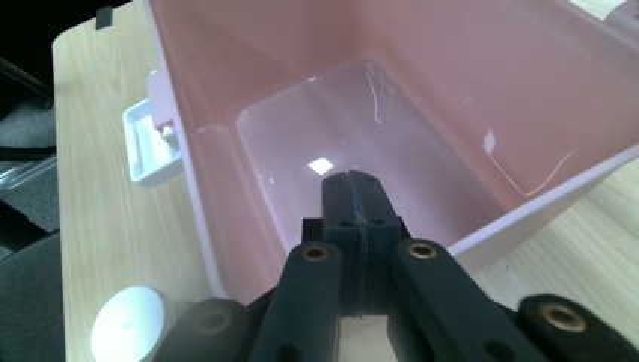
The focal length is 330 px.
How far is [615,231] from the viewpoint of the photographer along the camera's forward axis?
0.197 m

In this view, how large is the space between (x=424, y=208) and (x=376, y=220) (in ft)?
0.505

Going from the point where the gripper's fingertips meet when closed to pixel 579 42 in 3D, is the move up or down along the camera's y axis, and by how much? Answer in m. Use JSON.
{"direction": "up", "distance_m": 0.062}

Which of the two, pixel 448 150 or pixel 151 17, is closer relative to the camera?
pixel 151 17

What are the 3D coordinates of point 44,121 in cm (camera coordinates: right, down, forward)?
(-110.8, -23.9, 131.3)

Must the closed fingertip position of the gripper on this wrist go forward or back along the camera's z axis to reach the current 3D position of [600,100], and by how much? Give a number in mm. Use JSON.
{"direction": "forward", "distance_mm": 21}

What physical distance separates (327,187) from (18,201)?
148.1cm

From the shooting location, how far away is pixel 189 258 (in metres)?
0.240

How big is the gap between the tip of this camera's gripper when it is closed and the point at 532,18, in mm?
131

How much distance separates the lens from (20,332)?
0.309m

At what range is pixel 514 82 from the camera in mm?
180

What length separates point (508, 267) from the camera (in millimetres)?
199

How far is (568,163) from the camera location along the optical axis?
170 mm

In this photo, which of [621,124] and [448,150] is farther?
[448,150]

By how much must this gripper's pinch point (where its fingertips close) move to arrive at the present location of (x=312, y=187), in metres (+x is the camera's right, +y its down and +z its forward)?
(-0.013, -0.001, 0.134)

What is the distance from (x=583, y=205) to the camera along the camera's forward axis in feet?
0.681

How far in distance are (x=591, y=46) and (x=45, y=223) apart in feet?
4.589

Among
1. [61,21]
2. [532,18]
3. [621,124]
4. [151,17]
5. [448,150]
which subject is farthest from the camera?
[61,21]

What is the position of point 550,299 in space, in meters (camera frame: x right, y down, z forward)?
(0.041, 0.021, 0.057)

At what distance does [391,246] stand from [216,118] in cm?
22.0

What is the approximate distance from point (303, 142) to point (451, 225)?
0.127 meters

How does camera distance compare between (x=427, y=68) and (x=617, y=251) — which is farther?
(x=427, y=68)

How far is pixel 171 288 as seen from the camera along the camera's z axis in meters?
0.231

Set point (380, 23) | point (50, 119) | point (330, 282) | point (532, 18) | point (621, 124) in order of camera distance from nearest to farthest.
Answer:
point (330, 282) → point (621, 124) → point (532, 18) → point (380, 23) → point (50, 119)

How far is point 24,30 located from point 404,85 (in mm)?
1268

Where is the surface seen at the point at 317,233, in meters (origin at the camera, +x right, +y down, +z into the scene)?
(0.000, 0.014, 0.087)

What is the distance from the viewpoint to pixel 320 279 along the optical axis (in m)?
0.063
